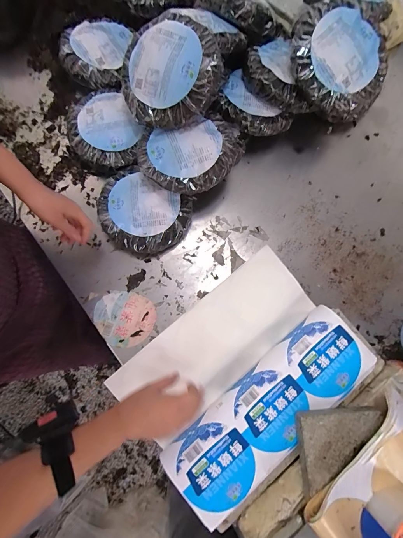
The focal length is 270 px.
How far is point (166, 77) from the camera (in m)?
0.495
